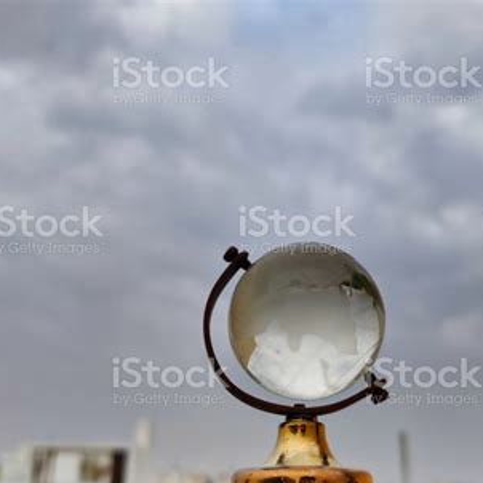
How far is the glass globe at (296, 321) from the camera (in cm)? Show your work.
Edges: (306, 241), (306, 401)
True size ≈ 5.1 cm
Size in pixels = 401 - 241 = 160 px
Focal length ≈ 1620 px
Depth = focal length * true size / size in pixels = 1620 * 5.1 / 160 = 51.6 cm
